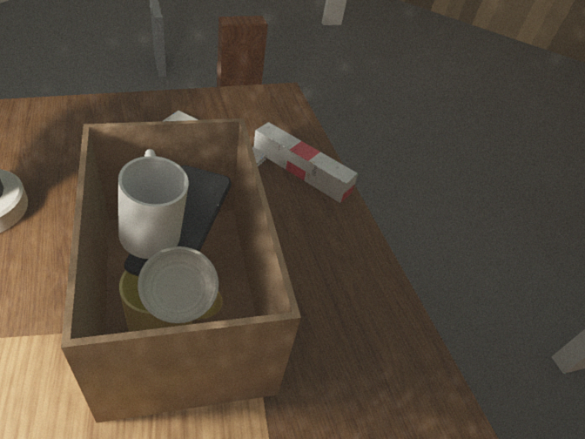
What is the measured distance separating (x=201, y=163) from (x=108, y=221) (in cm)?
16.7

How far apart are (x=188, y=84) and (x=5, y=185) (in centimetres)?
178.6

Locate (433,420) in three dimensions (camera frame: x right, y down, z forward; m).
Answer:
(0.160, 0.230, 0.541)

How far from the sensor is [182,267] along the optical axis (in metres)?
0.490

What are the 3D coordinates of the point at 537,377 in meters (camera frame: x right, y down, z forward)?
(0.740, 0.480, 1.459)

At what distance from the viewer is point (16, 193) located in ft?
2.071

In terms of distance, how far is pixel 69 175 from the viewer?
28.30 inches

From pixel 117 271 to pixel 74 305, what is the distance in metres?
0.225

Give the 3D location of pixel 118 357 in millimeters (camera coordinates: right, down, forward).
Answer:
(-150, 119, 386)

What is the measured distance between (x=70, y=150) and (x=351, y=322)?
0.542 m

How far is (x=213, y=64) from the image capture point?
2468mm

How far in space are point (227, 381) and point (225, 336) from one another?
95mm

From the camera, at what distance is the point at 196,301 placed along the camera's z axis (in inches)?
18.79

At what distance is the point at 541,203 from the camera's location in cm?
203.6

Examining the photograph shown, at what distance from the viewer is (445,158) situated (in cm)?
216.1

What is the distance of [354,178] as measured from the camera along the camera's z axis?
75.6 centimetres

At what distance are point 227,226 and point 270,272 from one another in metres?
0.222

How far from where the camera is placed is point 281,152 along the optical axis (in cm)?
78.7
